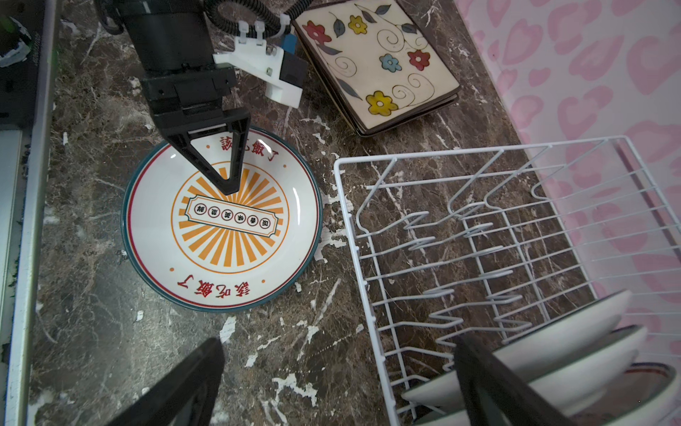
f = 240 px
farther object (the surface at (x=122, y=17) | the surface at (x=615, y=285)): surface at (x=615, y=285)
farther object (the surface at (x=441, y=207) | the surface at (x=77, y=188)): surface at (x=441, y=207)
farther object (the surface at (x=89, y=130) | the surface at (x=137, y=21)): surface at (x=89, y=130)
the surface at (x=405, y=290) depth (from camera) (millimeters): 311
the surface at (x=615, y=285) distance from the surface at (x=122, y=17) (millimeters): 688
